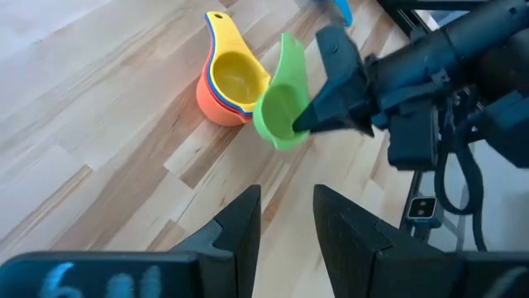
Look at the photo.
(1) What left/right and up/down correction puts the yellow cup at (233, 76) dead ahead of the jaws in centimeters? Digits only. Count right and down as positive.
Solution: -5.3, -2.8
(2) What is the Euclidean distance from the gripper fingertips to the green measuring cup at (280, 106) in centimeters? Digits only.
Solution: 19.5
(3) How far in front of the tool tip does the yellow cup at (233, 76) sit along the tool axis, ignoring sideways offset in centimeters? Digits only.
Solution: 25.5
